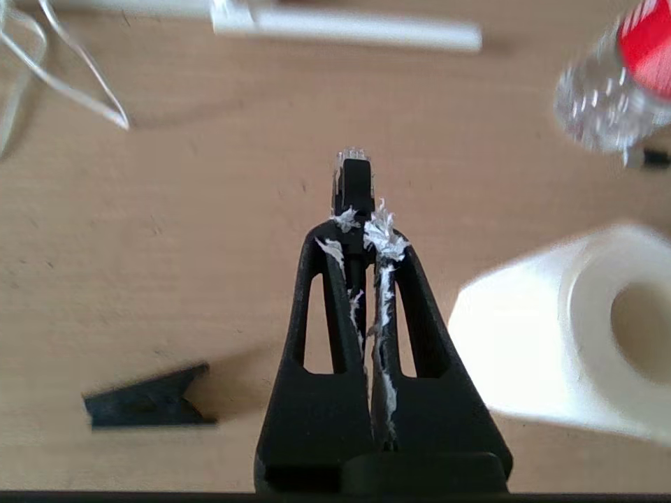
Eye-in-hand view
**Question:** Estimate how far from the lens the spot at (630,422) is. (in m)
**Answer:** 0.159 metres.

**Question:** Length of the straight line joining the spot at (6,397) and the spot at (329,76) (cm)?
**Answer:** 25.4 centimetres.

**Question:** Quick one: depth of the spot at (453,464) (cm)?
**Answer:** 6.8 centimetres.

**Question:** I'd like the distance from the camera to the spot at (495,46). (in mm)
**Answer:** 324 millimetres.

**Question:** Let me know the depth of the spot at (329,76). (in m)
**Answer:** 0.287 metres.

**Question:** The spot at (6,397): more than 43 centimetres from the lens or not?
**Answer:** No.

